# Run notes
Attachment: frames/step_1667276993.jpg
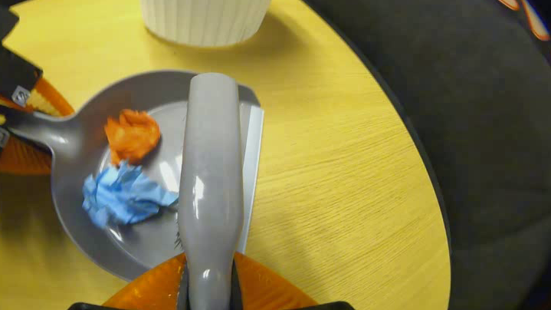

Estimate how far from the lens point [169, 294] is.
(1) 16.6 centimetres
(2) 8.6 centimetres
2
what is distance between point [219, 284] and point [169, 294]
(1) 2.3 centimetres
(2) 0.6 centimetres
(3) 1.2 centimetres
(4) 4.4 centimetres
1
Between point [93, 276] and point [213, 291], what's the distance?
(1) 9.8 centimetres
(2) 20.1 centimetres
2
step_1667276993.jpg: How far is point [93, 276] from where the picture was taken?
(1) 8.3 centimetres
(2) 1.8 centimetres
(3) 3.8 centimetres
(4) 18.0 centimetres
4
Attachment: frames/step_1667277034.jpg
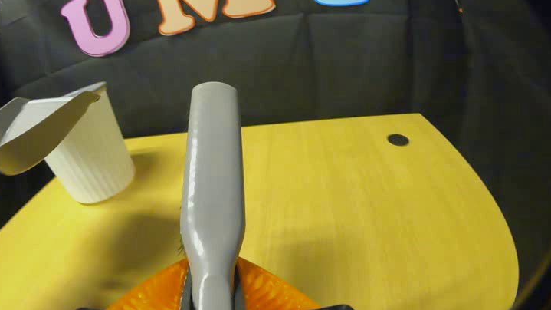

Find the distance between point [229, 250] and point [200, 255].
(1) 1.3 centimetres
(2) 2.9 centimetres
1
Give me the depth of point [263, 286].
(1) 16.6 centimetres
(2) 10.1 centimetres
2
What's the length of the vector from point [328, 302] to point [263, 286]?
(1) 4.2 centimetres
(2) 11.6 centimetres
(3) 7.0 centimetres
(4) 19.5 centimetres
4
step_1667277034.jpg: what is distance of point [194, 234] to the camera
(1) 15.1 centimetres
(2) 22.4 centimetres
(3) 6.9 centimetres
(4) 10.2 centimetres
4
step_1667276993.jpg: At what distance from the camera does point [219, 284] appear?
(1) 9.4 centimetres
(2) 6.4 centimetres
1
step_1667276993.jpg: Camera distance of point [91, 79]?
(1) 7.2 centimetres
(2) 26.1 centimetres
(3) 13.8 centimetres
2
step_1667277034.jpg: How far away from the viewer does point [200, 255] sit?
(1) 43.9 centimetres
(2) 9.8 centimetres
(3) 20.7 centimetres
2
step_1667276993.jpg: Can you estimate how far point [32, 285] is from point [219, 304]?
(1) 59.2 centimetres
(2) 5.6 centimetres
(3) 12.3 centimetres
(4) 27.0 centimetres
4
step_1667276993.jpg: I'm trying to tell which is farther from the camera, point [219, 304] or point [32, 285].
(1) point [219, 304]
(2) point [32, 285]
2
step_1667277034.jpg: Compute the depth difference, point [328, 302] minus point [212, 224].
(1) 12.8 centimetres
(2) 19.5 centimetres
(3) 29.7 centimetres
1
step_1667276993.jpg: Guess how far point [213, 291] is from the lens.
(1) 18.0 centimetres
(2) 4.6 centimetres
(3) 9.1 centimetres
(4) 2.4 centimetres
3
